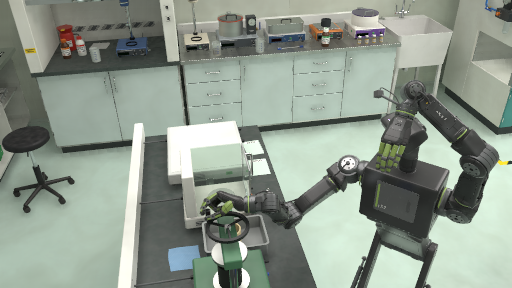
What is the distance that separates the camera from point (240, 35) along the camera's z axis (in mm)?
4031

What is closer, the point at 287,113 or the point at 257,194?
the point at 257,194

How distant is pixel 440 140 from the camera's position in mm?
4251

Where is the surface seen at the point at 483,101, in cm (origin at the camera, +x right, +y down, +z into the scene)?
(224.2, -41.9, 440.6)

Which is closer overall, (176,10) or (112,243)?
(112,243)

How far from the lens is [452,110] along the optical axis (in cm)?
475.2

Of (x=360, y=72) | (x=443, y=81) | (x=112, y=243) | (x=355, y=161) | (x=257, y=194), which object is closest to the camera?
(x=257, y=194)

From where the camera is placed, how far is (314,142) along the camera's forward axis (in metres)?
4.26

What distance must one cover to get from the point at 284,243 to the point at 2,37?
3652 mm

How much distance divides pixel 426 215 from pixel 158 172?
4.598ft

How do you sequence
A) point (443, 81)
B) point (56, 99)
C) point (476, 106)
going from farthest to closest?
point (443, 81) → point (476, 106) → point (56, 99)

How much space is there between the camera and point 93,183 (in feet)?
12.39

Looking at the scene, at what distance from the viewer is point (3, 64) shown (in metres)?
3.87

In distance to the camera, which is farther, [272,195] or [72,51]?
[72,51]

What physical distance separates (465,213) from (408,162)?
0.26m

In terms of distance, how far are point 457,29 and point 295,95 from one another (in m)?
1.96

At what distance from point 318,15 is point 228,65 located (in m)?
1.23

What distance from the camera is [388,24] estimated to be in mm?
4644

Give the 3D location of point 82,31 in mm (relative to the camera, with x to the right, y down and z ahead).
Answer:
(-1636, -1061, 4216)

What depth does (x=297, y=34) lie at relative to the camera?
4090 millimetres

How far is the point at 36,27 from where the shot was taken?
11.793 feet

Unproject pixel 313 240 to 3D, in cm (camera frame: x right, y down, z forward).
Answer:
(40.7, 68.2, 316.2)

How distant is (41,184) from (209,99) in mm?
1564
